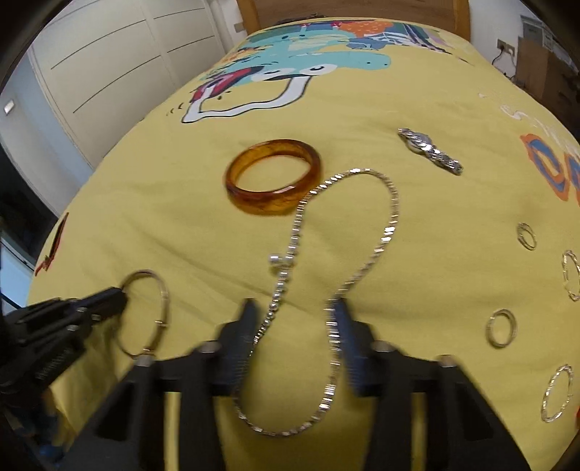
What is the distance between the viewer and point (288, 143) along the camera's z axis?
0.564 ft

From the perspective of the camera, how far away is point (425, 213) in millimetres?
119

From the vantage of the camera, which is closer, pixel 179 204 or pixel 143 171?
pixel 179 204

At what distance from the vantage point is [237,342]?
80 millimetres

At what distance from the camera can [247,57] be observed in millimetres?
573

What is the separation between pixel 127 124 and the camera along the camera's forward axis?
0.752 m

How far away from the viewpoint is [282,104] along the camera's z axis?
9.10 inches

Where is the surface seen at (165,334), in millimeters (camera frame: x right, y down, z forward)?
(-82, 56, 117)

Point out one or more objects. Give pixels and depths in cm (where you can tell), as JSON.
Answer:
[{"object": "silver chain necklace", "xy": [392, 217]}, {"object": "silver watch", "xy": [429, 150], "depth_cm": 14.5}, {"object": "amber bangle", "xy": [274, 180]}]

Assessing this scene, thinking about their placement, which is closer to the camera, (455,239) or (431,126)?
(455,239)

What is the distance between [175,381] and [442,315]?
0.118m

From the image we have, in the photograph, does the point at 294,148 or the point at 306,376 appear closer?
the point at 306,376

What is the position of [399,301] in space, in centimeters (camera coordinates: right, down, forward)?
(5.1, 2.6, 9.8)

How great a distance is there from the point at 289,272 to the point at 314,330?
34 mm

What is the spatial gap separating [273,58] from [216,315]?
645 mm

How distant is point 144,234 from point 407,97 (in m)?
0.317

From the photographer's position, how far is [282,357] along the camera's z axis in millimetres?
98

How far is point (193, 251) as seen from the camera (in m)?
0.143
